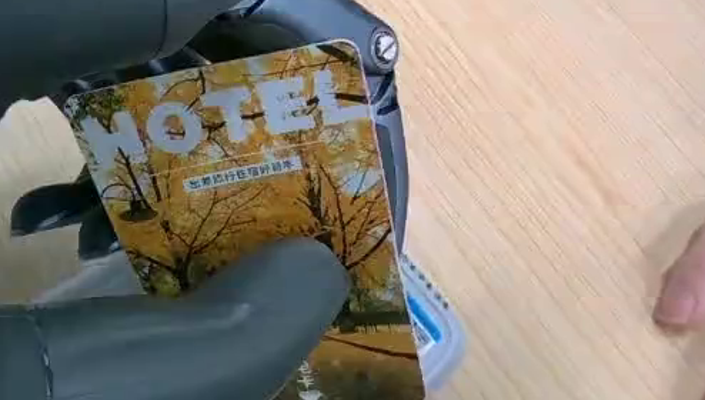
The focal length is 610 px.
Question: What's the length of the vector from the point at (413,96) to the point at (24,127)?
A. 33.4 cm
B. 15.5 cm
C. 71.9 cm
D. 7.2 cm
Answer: B

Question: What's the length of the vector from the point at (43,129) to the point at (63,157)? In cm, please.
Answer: 1.4 cm

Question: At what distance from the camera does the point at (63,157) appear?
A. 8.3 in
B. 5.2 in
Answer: A

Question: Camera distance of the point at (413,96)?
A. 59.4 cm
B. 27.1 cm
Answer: B

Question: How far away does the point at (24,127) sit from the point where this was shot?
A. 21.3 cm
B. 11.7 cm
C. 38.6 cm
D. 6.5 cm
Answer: A

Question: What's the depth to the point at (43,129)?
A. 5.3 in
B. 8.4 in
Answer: B

